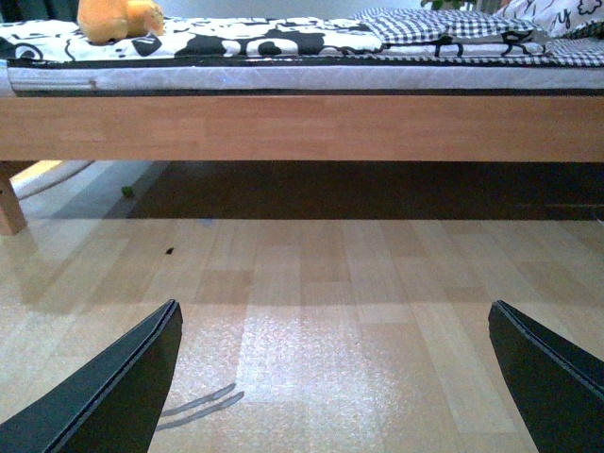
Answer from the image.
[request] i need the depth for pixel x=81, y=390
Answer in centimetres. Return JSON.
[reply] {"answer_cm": 7}
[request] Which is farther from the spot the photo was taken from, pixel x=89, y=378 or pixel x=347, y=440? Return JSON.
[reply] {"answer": "pixel x=347, y=440"}
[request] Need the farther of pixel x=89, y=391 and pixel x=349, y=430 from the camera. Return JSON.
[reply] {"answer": "pixel x=349, y=430"}
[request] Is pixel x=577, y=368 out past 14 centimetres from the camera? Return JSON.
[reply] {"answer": false}
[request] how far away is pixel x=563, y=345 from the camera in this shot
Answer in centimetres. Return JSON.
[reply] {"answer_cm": 8}
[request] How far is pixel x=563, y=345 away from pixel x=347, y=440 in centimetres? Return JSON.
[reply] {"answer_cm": 62}
